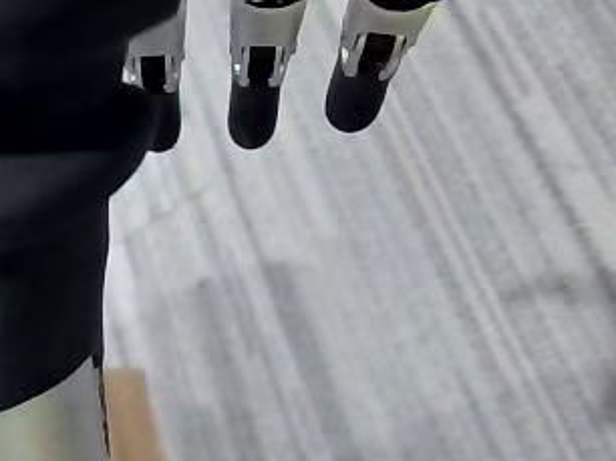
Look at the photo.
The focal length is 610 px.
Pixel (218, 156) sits 0.752 m from the camera.
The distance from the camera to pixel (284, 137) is 0.720 m.
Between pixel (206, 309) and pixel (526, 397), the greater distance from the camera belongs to pixel (206, 309).
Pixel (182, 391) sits 0.720 m from the camera.
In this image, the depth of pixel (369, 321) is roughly 0.648 m.
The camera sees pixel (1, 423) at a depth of 0.060 m.
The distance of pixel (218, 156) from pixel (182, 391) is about 0.293 m.
